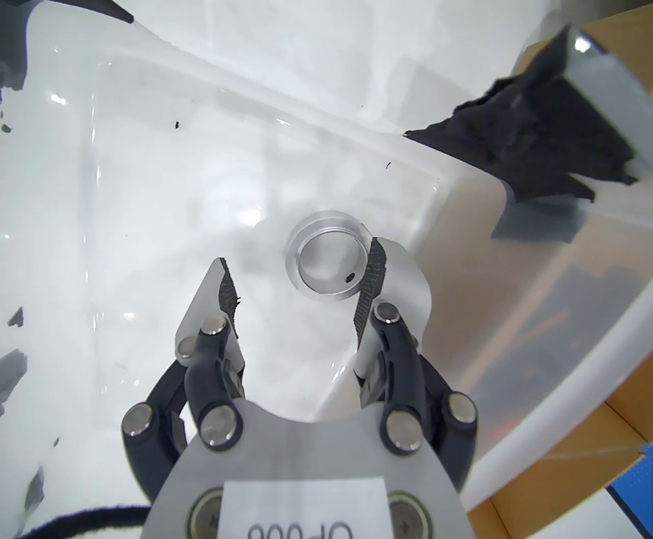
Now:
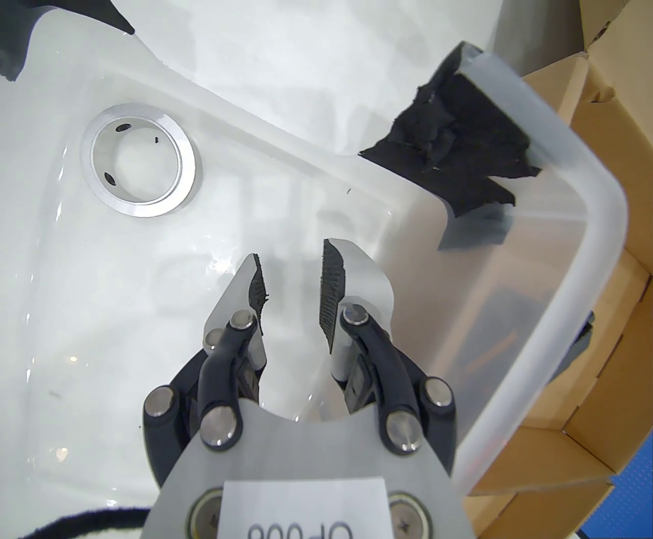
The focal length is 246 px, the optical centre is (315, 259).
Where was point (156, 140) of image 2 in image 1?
[177, 124]
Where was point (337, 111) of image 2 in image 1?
[375, 67]
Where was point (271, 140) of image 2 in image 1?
[298, 112]
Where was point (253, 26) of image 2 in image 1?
out of view
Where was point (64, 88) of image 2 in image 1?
[75, 78]
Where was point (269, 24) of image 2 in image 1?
out of view
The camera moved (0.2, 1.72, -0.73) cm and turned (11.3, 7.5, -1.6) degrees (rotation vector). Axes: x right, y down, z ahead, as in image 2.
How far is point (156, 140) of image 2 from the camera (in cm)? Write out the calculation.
Match in image 1: (177, 124)
Lens distortion: small
With the camera's turn undone = (177, 124) rotated by (-11.3, -7.5, 1.6) degrees = (149, 170)
Parallax in y = 170 − 140 = 30 px
Pixels from centre = 170 − 259 = -89 px
Depth = (focal length × move down − pixels from centre × move ahead) / parallax = (246 × 1.72 − (-89) × (-0.73)) / 30 = (423.12 − 64.97) / 30 = 358.15 / 30 = 11.9 cm
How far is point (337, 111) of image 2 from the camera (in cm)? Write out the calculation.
Match in image 1: (375, 67)
Lens distortion: too large to triangulate
Depth by eye ≈ 12.8 cm
